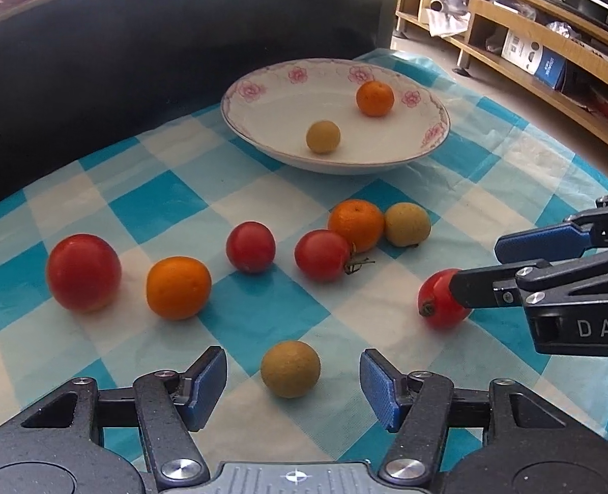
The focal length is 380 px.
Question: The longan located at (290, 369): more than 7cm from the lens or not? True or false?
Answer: True.

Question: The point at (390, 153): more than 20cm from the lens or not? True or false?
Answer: True.

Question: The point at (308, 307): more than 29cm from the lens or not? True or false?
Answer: False.

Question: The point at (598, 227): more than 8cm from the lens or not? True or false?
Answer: True.

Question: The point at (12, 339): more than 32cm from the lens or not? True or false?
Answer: False.

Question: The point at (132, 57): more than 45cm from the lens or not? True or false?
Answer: False.

